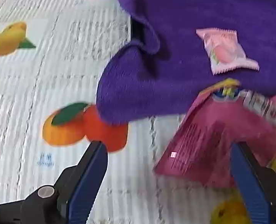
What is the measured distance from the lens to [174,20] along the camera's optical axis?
288 millimetres

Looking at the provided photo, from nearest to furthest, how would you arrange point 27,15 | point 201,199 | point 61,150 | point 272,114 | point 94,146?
point 94,146, point 272,114, point 201,199, point 61,150, point 27,15

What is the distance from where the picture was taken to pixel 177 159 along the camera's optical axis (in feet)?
0.516

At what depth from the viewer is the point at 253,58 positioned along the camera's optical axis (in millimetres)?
254

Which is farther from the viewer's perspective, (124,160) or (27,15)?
(27,15)

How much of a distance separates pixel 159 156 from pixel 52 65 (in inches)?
6.16

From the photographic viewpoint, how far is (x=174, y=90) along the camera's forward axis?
19.7cm

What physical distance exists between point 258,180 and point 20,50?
0.292 m

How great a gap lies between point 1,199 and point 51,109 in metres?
0.104

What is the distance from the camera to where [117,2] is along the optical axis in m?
0.320

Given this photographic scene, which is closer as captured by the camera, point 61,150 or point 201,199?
point 201,199

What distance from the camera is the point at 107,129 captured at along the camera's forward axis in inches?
8.44

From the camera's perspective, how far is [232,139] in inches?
6.10

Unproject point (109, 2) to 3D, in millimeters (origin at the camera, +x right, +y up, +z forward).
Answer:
(-47, 162, 321)

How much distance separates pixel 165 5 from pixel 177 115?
0.171 metres

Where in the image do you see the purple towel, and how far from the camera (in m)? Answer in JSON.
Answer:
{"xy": [230, 33], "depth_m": 0.265}

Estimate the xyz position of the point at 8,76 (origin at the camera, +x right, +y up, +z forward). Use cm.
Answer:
(-15.6, 3.7, 24.7)

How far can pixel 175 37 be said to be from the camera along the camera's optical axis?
0.272m

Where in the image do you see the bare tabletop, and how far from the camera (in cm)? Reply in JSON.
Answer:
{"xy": [19, 87], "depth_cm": 23.8}

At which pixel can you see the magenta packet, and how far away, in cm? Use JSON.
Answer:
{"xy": [210, 136], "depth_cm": 15.6}
